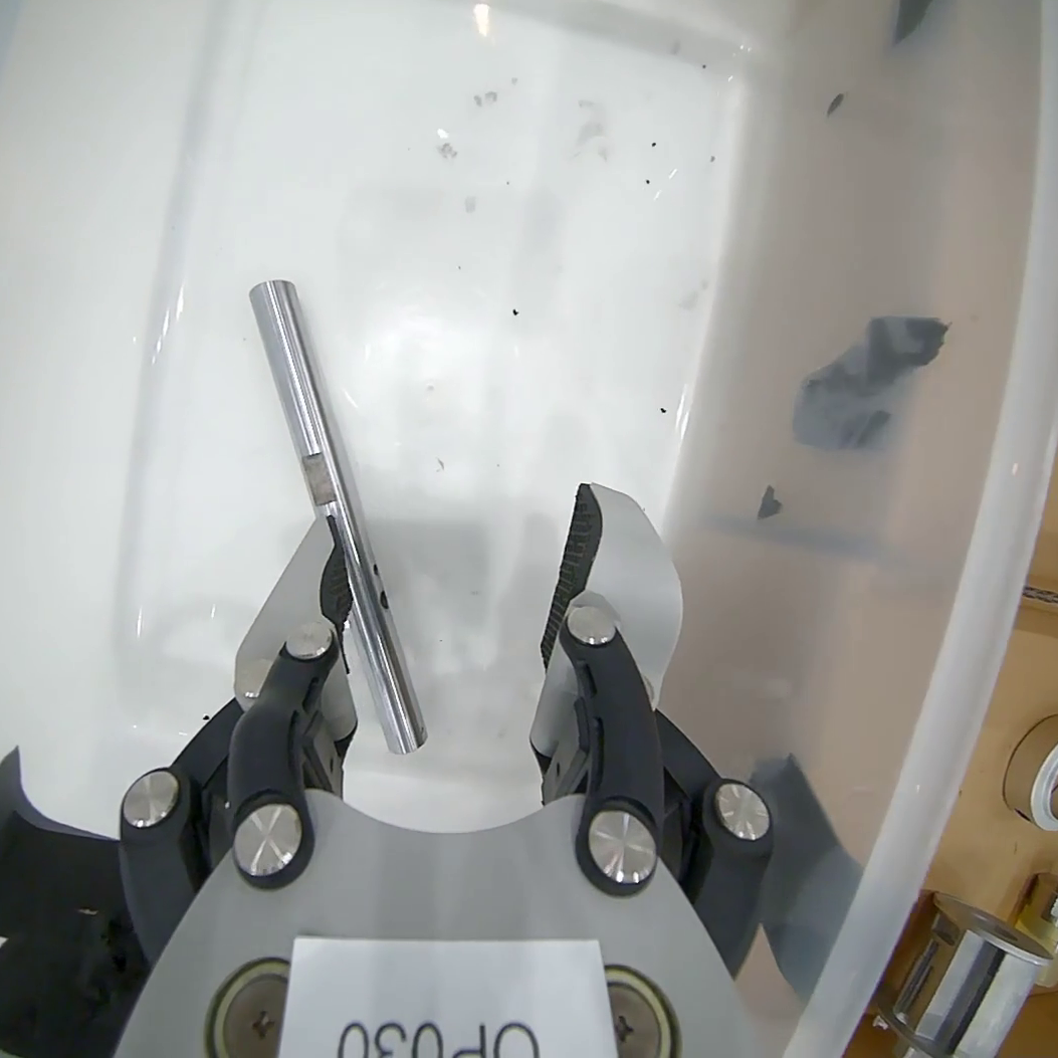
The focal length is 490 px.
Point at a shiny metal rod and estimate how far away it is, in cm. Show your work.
Position in the image: (275, 300)
Edges: (268, 281), (409, 752)
Size in the image = sqrt((409 - 268)**2 + (752 - 281)**2) = 492 px
Real size ~ 15.7 cm
Depth = focal length * real size / size in the image = 490 * 15.7 / 492 = 15.6 cm
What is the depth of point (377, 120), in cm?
14.6
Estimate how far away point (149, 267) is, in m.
0.148
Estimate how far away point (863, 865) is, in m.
0.082
